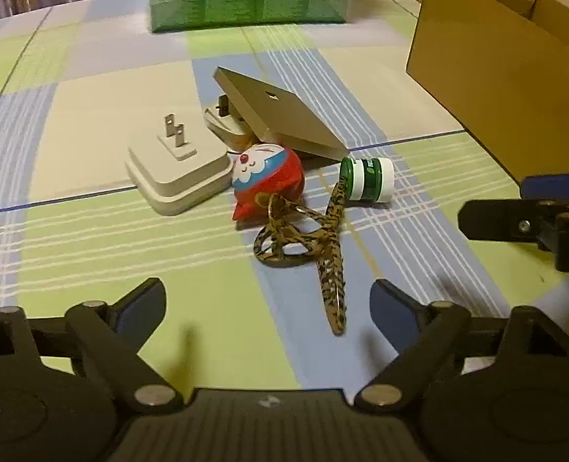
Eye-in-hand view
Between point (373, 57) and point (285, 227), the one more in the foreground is point (285, 227).
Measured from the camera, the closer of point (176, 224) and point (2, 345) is point (2, 345).
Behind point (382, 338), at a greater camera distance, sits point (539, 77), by 0.033 meters.
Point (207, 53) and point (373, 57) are 0.193 meters apart.
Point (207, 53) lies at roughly 0.384 meters from the camera.
